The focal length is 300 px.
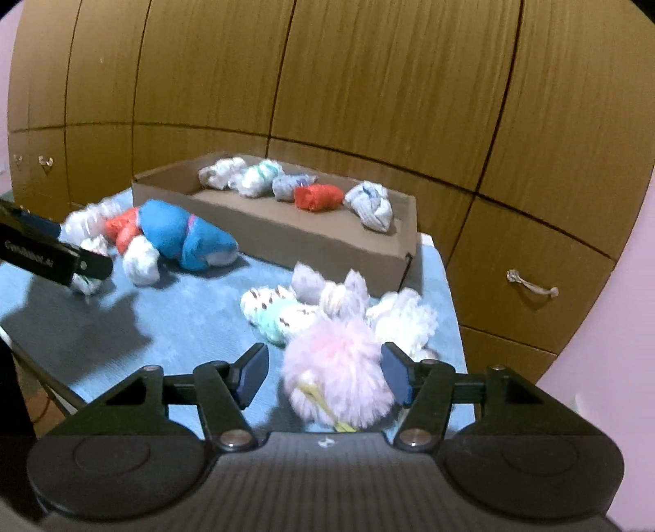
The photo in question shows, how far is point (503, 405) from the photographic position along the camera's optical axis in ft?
0.219

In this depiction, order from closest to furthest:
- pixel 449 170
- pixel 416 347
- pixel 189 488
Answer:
1. pixel 189 488
2. pixel 416 347
3. pixel 449 170

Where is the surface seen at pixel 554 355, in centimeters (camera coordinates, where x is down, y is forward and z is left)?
(14.2, 48.3, -45.3)

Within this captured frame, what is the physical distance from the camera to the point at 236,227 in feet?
0.793

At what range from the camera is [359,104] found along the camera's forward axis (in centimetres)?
34.9

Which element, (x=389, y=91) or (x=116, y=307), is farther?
(x=389, y=91)

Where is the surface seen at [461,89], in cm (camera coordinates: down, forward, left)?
(-24.9, 30.3, -16.6)

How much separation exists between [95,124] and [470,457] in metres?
0.754

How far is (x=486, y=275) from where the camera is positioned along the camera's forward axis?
435 mm

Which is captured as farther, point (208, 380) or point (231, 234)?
point (231, 234)

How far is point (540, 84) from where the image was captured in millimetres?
262

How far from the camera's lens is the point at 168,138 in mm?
429

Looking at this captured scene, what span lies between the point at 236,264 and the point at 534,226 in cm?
40.6

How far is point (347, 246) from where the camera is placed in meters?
0.226

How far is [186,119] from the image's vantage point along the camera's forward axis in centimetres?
40.5

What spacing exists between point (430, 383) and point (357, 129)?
372mm

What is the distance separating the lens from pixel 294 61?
1.087ft

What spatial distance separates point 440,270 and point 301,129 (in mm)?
267

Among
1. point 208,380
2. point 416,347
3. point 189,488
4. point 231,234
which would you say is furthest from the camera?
point 231,234

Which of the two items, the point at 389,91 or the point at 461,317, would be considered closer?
the point at 389,91

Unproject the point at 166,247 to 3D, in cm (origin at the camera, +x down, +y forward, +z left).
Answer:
(-2.8, 20.3, 12.4)

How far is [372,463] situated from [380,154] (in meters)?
0.396

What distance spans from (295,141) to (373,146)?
0.367 ft
